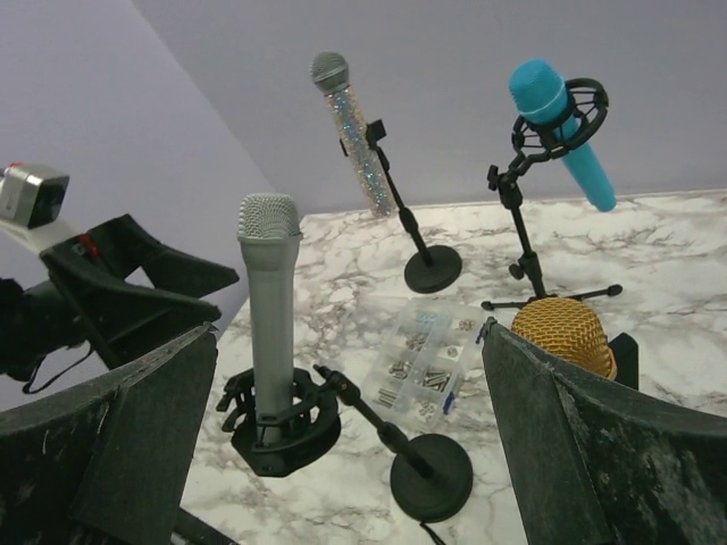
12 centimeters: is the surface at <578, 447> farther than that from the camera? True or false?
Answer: false
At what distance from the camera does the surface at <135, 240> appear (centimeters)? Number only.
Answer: 40.5
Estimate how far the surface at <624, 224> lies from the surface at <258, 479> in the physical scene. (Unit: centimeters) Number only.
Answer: 71.0
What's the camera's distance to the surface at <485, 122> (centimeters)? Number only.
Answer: 77.4
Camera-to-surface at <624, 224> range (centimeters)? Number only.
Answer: 71.3
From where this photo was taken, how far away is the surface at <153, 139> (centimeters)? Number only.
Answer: 90.4
